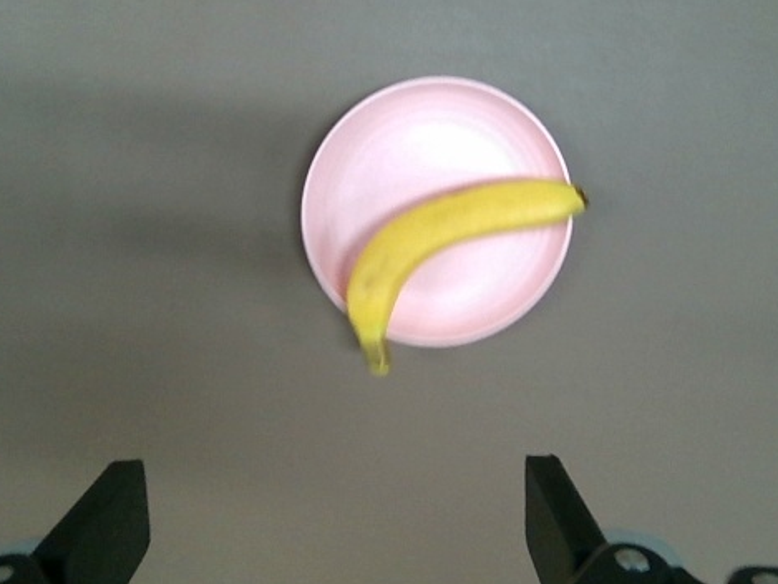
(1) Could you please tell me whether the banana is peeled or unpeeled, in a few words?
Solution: It is unpeeled.
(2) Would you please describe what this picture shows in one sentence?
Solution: A yellow banana lies across a round pink plate on a plain grey surface, with two black gripper fingers visible at the bottom edge.
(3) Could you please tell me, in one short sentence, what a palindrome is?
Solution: A palindrome is a word or phrase that reads the same forwards and backwards.
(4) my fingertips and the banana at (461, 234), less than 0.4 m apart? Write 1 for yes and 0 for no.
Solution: 1
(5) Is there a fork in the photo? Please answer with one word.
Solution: No
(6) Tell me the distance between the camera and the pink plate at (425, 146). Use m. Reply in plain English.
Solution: The pink plate at (425, 146) sits about 0.465 m away.
